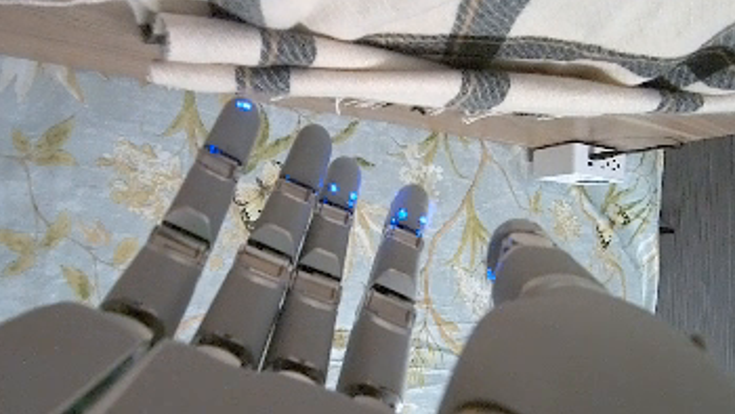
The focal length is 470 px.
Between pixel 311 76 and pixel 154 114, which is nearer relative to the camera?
pixel 311 76

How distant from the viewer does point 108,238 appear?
42.7cm

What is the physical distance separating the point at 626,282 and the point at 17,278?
953 millimetres

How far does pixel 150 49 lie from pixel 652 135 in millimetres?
664

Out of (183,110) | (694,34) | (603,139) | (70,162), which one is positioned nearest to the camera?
(694,34)

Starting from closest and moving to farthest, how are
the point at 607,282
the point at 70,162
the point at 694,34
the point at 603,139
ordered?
the point at 694,34
the point at 70,162
the point at 603,139
the point at 607,282

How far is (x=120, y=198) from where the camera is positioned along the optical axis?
43.6 centimetres

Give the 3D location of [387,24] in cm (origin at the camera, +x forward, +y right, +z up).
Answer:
(33.0, 1.2, 11.1)

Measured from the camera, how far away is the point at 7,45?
375 mm

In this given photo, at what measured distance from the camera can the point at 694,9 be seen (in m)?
0.305

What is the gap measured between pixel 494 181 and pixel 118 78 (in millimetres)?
524

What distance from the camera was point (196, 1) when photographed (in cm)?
30.3

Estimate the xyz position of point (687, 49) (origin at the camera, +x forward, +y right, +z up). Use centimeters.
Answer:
(34.5, 21.3, 9.5)

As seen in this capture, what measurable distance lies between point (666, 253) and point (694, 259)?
0.304 ft

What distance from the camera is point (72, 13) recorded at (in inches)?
12.92

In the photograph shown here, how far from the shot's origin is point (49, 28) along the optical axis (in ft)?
1.144

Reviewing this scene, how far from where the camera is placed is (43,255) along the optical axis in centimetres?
39.6

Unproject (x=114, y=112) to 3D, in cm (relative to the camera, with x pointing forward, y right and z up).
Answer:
(44.1, -24.4, 8.2)

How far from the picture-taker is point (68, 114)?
16.51 inches

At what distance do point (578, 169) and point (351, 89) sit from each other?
497 mm

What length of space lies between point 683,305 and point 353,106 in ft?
5.910

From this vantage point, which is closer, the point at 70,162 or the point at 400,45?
the point at 400,45

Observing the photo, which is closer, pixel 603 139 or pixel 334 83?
pixel 334 83
